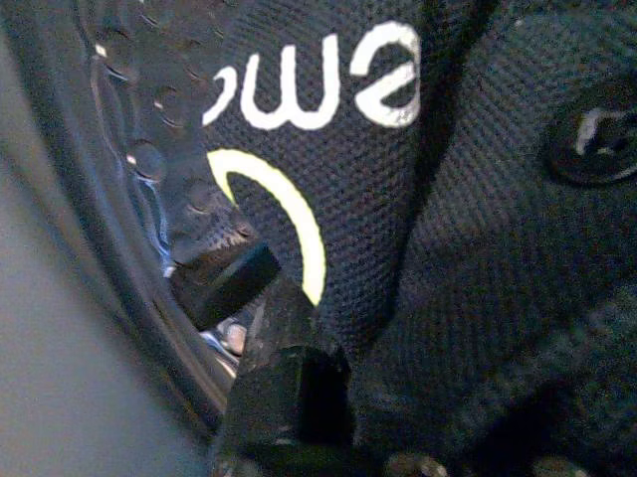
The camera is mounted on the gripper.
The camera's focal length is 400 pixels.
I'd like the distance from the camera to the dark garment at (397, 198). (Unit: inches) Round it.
2 in from the camera.
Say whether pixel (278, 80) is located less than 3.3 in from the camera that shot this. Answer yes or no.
yes
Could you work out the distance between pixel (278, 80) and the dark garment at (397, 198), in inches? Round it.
Around 1 in, point to point.
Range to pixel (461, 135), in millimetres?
56 mm or so.
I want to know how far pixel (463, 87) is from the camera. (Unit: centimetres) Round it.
Its depth is about 6 cm.
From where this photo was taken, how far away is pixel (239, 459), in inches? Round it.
I'd say 2 in.
